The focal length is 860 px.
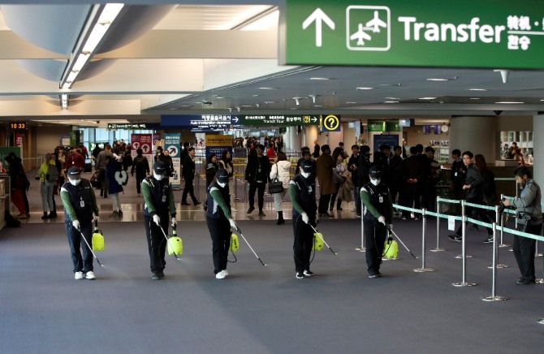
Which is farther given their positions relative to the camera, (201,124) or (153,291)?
(201,124)

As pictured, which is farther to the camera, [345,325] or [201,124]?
[201,124]

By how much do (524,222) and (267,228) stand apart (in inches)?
328

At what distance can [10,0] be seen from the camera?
5547 mm

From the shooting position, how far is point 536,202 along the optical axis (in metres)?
12.9

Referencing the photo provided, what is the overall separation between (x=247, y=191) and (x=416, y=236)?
13348 millimetres

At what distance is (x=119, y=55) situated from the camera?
12.0 metres

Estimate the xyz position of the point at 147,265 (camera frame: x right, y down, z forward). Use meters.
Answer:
(-2.15, 1.52, 14.76)

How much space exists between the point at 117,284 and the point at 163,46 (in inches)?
144

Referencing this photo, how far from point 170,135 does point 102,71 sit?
16614 mm

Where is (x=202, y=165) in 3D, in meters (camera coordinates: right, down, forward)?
(-4.44, -0.75, 54.75)

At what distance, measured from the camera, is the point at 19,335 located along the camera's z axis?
9609 millimetres

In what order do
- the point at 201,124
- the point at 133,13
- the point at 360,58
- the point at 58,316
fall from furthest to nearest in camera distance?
the point at 201,124
the point at 58,316
the point at 133,13
the point at 360,58

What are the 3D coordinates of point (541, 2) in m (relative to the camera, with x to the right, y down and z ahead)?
(1.93, -1.25, 6.13)

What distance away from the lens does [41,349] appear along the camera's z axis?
354 inches

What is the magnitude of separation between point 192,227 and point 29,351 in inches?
460

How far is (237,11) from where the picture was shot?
1285cm

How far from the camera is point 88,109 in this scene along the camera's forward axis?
2680 centimetres

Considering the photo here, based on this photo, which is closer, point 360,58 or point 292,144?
point 360,58

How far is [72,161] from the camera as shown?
1137 inches

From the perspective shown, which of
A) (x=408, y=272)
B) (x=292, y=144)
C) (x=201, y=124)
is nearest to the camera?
(x=408, y=272)

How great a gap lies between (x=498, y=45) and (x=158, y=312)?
20.3 feet

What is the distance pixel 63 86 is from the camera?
15750 millimetres
